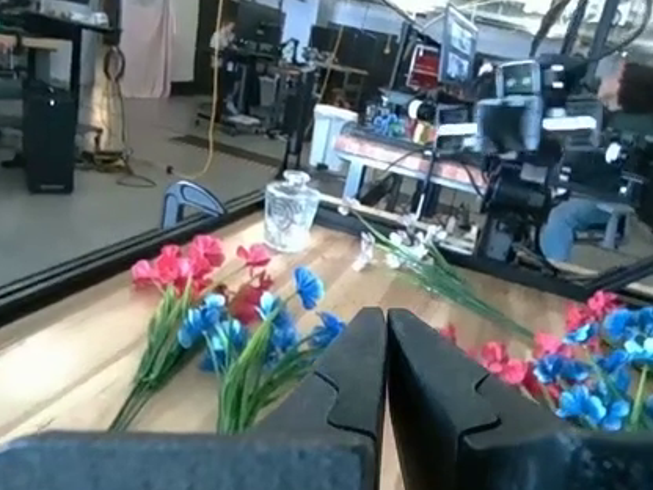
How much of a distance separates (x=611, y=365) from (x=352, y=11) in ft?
14.138

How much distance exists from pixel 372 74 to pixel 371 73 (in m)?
0.021

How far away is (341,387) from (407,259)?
643 millimetres

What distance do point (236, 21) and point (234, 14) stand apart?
54 mm

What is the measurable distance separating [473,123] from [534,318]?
25.1 cm

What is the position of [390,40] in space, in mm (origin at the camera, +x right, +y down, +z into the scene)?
(519, -1657, 4094)

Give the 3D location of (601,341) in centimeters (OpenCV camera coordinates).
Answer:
(32.1, 11.2, 57.8)

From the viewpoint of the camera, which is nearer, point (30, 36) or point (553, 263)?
point (553, 263)

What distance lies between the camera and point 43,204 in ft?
10.163

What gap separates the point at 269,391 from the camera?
350 mm

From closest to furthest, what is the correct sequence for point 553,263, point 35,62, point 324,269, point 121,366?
point 121,366, point 324,269, point 553,263, point 35,62

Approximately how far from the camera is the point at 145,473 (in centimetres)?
3.5

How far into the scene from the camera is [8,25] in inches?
131.05

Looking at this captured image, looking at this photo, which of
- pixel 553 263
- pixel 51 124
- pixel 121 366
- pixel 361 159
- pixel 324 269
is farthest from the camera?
pixel 51 124

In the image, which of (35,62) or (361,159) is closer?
(361,159)

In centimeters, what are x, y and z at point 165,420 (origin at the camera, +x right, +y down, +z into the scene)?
(-10.8, 11.8, 34.5)

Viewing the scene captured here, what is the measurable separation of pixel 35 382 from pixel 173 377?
9.1cm

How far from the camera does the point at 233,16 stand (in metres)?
4.640

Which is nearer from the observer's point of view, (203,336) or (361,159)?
(203,336)

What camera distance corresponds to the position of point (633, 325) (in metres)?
0.570

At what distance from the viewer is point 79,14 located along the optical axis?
3783 mm

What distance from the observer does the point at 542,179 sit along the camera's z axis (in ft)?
2.173

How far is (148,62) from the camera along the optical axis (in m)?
4.666
